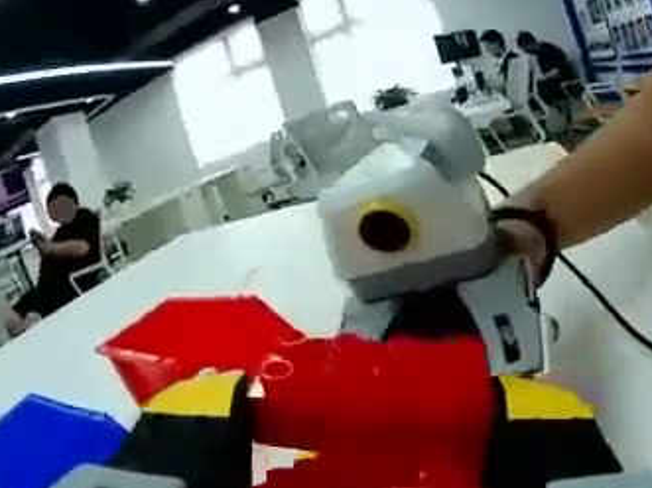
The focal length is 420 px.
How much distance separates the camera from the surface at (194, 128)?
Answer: Its depth is about 535.8 centimeters.
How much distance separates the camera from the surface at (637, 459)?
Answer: Its depth is about 15.1 centimeters.
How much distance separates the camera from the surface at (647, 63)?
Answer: Its depth is about 203.1 centimeters.
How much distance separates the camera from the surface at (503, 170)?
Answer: Its depth is about 77.8 centimeters.
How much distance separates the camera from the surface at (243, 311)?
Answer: Its depth is about 37.3 centimeters.
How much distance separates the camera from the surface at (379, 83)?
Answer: Its depth is about 455.9 centimeters.
